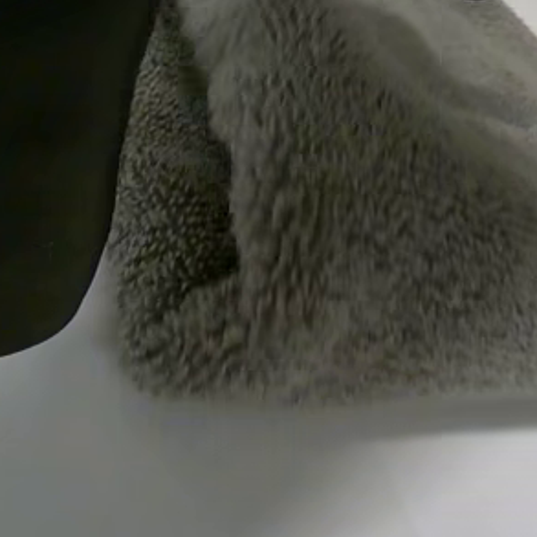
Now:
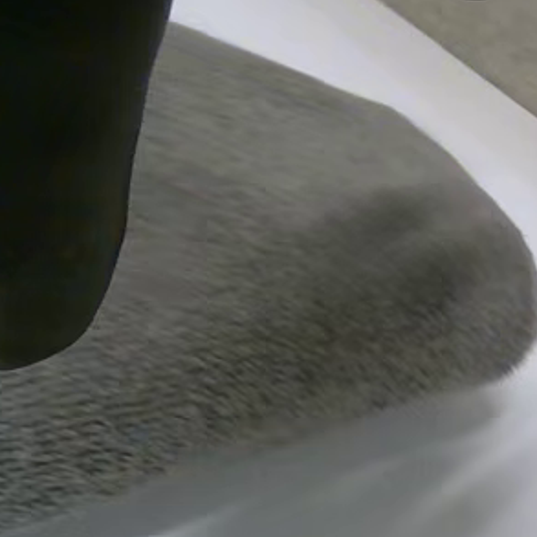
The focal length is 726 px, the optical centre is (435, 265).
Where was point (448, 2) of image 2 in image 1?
out of view
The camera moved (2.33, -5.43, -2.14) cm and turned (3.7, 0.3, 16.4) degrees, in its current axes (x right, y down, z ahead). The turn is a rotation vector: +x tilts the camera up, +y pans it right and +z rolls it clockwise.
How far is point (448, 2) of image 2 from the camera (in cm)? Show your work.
Same point in image 1: out of view, so can't triangulate
Estimated depth ≈ 77.3 cm
